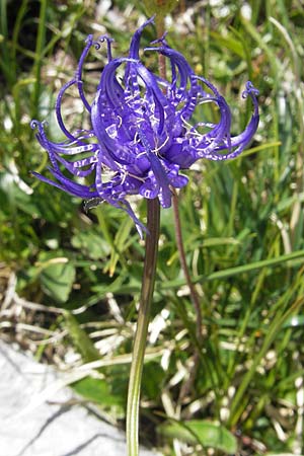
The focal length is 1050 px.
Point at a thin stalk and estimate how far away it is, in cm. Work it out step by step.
Pixel: (180, 233)
Endpoints: (159, 14), (190, 388)
Size in pixels = √((190 - 159)² + (388 - 14)²) = 375 px
Physical size ≈ 5.5 cm
Depth = focal length × physical size / size in pixels = 1050 × 5.5 / 375 = 15.4 cm
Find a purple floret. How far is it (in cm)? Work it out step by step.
Pixel: (141, 130)
Endpoints: (33, 172), (252, 85)
Size in pixels = √((252 - 33)² + (172 - 85)²) = 236 px
Physical size ≈ 3.0 cm
Depth = focal length × physical size / size in pixels = 1050 × 3.0 / 236 = 13.3 cm
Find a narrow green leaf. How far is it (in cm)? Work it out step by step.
Pixel: (81, 338)
Endpoints: (64, 311), (93, 360)
Size in pixels = √((93 - 64)² + (360 - 311)²) = 57 px
Physical size ≈ 1.0 cm
Depth = focal length × physical size / size in pixels = 1050 × 1.0 / 57 = 18.4 cm
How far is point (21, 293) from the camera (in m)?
0.21
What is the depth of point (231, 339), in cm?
19.6
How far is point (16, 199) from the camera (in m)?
0.21
